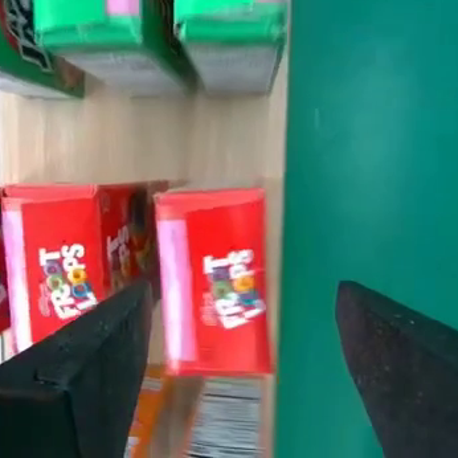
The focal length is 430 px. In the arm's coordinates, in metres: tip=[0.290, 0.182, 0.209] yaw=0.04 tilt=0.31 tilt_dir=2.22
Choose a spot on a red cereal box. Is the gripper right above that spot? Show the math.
Red cereal box: pixel (209, 220)
Where the gripper would land: (258, 263)
Gap right in the picture ~ -0.017 m
Gap up in the picture ~ 0.016 m
Picture right, in the arm's axes = (cos(yaw), sin(yaw)) = (cos(0.04), sin(0.04)) = (0.999, 0.040)
Picture up, in the arm's axes = (-sin(yaw), cos(yaw)) = (-0.040, 0.999)
Move = gap right * picture right + gap up * picture up = -0.017 * (0.999, 0.040) + 0.016 * (-0.040, 0.999) = (-0.018, 0.015) m
Target = tip + move = (0.290, 0.182) + (-0.018, 0.015) = (0.272, 0.197) m
Length of the move = sqrt((-0.018)**2 + 0.015**2) = 0.023 m
Lined up (within 0.02 m)? 0.023 >= 0.02, so no
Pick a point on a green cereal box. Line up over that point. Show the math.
Green cereal box: pixel (230, 13)
Where the gripper would land: (258, 263)
Gap right in the picture ~ -0.010 m
Gap up in the picture ~ 0.086 m
Picture right, in the arm's axes = (cos(yaw), sin(yaw)) = (cos(0.04), sin(0.04)) = (0.999, 0.040)
Picture up, in the arm's axes = (-sin(yaw), cos(yaw)) = (-0.040, 0.999)
Move = gap right * picture right + gap up * picture up = -0.010 * (0.999, 0.040) + 0.086 * (-0.040, 0.999) = (-0.013, 0.086) m
Target = tip + move = (0.290, 0.182) + (-0.013, 0.086) = (0.277, 0.268) m
Length of the move = sqrt((-0.013)**2 + 0.086**2) = 0.087 m
Lined up to begin with (within 0.02 m)? 0.087 >= 0.02, so no
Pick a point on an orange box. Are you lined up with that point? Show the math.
Orange box: pixel (156, 384)
Where the gripper would land: (258, 263)
Gap right in the picture ~ -0.068 m
Gap up in the picture ~ -0.097 m
Picture right, in the arm's axes = (cos(yaw), sin(yaw)) = (cos(0.04), sin(0.04)) = (0.999, 0.040)
Picture up, in the arm's axes = (-sin(yaw), cos(yaw)) = (-0.040, 0.999)
Move = gap right * picture right + gap up * picture up = -0.068 * (0.999, 0.040) + (-0.097) * (-0.040, 0.999) = (-0.064, -0.100) m
Target = tip + move = (0.290, 0.182) + (-0.064, -0.100) = (0.226, 0.082) m
Length of the move = sqrt((-0.064)**2 + (-0.100)**2) = 0.119 m
Lined up (within 0.02 m)? 0.119 >= 0.02, so no
